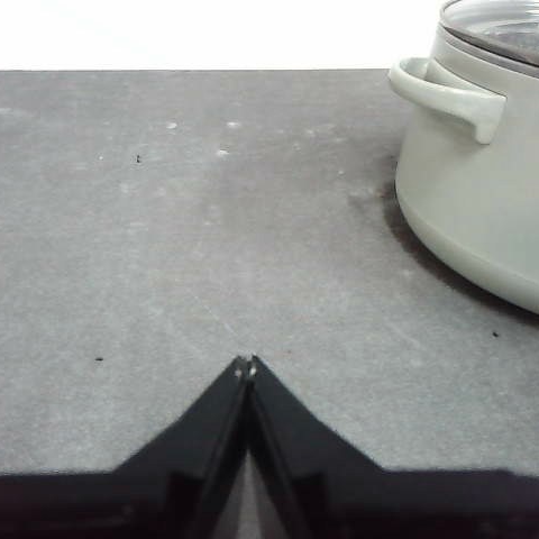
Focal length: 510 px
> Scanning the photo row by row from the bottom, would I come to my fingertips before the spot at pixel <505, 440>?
No.
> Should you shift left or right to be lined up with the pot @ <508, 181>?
Right, as far as I can tell.
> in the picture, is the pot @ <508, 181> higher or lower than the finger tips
The pot @ <508, 181> is higher in the picture.
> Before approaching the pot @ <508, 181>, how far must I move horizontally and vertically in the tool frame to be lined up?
It's 13.4 centimetres right and 2.2 centimetres up in the gripper's frame.
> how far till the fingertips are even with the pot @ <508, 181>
Roughly 14.8 centimetres.
